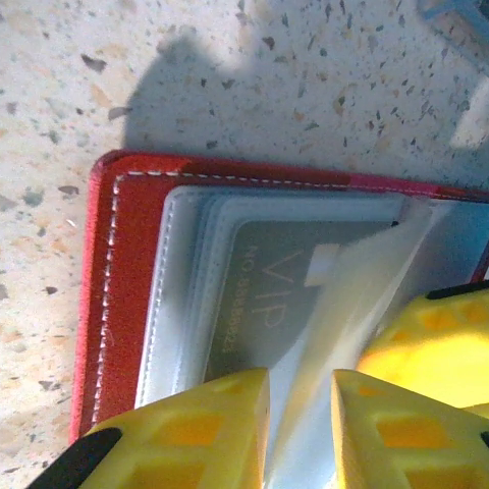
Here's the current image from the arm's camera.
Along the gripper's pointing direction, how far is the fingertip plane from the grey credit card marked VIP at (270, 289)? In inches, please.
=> Approx. 0.2 in.
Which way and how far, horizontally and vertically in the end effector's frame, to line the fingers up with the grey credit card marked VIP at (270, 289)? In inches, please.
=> Left 0.3 in; up 1.0 in.
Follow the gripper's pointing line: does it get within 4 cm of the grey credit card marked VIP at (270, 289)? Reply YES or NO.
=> YES.
